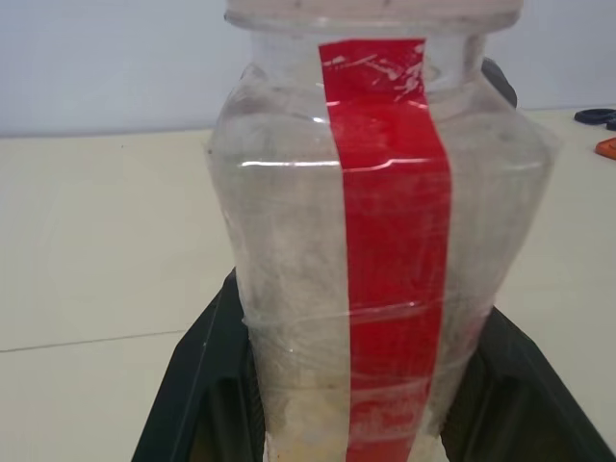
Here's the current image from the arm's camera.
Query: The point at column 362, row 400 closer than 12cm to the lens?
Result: yes
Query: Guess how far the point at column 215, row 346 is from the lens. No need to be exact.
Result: 6cm from the camera.
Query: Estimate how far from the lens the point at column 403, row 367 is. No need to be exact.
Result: Estimated at 6cm.
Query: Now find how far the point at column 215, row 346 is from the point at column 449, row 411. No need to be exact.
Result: 4cm or so.
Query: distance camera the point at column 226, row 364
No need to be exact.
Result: Approximately 6cm.
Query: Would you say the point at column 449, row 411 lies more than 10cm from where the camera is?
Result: no
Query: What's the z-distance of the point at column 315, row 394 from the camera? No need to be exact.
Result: 6cm or so.
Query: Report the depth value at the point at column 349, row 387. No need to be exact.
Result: I'd say 6cm.
